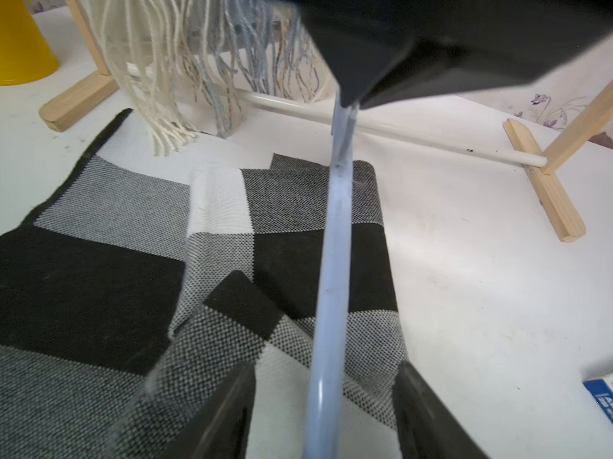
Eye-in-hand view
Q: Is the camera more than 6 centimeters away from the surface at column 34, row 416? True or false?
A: True
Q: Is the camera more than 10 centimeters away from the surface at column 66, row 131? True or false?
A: True
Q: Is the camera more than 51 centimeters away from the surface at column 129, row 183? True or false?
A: False
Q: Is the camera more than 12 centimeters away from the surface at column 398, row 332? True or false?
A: True
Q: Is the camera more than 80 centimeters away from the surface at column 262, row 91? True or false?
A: False
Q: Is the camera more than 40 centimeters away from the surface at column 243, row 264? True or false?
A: False
